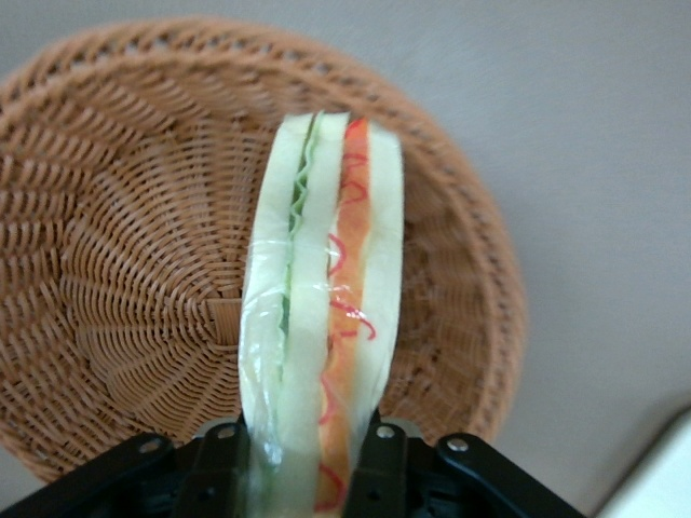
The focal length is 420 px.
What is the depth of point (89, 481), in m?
0.095
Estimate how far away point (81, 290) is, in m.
0.247
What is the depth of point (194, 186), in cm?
22.2
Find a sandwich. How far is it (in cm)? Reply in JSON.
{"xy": [325, 325], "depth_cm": 12.9}
